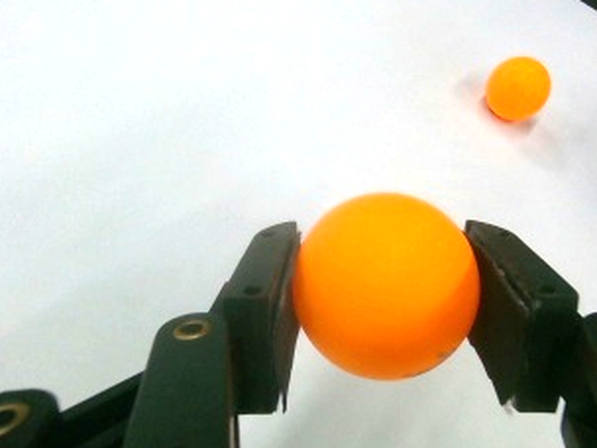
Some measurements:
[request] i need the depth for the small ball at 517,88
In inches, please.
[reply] 10.4
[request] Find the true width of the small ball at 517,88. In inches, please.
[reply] 1.6
